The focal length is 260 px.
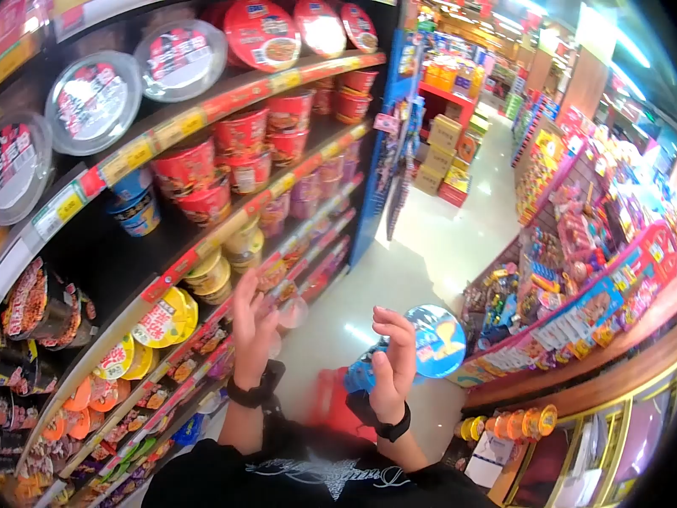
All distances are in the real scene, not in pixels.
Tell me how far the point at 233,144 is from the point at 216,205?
0.13 m

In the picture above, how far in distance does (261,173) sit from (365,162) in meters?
0.65

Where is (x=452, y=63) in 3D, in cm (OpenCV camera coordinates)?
(108.6, -168.8, 170.1)

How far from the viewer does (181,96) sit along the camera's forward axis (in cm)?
27.2

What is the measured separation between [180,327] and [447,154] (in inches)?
88.90

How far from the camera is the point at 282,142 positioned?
0.58 meters

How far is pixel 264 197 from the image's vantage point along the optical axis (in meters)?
0.61

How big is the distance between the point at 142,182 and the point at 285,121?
340mm

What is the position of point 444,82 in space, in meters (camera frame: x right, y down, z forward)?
(0.956, -1.451, 1.742)

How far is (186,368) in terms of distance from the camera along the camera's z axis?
2.346 ft

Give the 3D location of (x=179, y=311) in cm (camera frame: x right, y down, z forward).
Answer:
(-32.4, 12.1, 45.5)

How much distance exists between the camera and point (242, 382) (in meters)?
0.29

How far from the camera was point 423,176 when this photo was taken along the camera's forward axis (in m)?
2.31

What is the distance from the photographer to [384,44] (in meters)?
0.65

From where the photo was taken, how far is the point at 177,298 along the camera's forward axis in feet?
1.50

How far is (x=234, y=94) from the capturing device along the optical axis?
0.35 meters

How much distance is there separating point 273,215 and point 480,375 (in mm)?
1307
